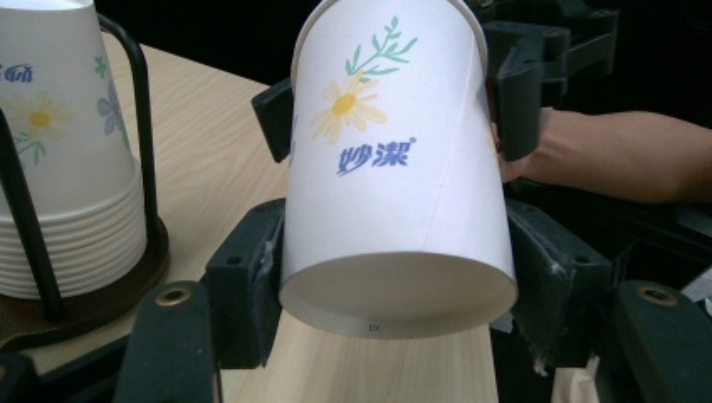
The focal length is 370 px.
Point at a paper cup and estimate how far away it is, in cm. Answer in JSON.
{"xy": [395, 168], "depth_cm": 7.2}
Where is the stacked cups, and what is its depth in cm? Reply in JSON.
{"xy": [59, 160], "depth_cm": 14.3}
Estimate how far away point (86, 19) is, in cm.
13.5
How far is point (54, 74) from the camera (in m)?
0.130
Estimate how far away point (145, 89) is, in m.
0.174
